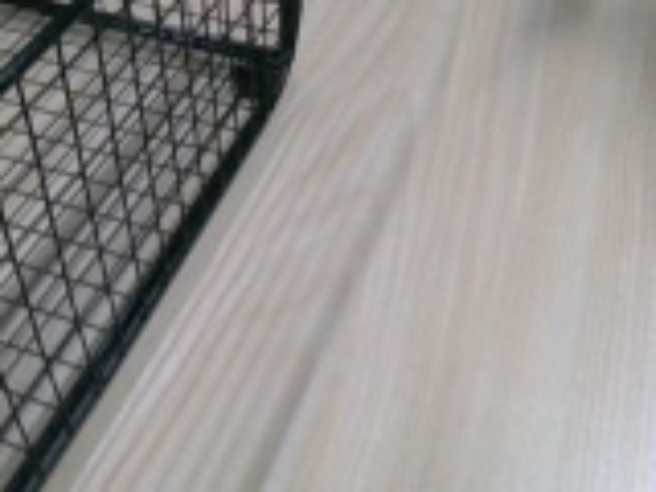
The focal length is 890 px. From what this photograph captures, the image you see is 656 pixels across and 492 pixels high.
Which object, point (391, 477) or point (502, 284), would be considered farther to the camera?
point (502, 284)

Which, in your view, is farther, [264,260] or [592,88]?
[592,88]

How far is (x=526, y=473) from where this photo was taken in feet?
0.74

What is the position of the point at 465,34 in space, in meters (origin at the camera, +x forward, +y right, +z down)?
(0.361, 0.054, -0.085)

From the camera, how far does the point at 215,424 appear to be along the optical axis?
229mm

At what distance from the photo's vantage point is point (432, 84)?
33.7 centimetres

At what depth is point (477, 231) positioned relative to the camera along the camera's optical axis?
284 mm

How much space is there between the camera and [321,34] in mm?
357

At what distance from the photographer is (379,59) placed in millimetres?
347

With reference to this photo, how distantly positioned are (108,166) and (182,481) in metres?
0.12

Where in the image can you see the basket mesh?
(194, 14)

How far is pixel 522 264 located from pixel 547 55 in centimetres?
11.5

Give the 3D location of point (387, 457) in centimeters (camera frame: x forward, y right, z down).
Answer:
(22.6, 1.4, 5.2)

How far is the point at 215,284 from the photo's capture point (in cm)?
26.2

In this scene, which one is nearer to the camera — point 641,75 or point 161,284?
point 161,284

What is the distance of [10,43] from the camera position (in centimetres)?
33.8

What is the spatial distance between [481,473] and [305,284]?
0.07 meters

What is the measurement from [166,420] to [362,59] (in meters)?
0.17
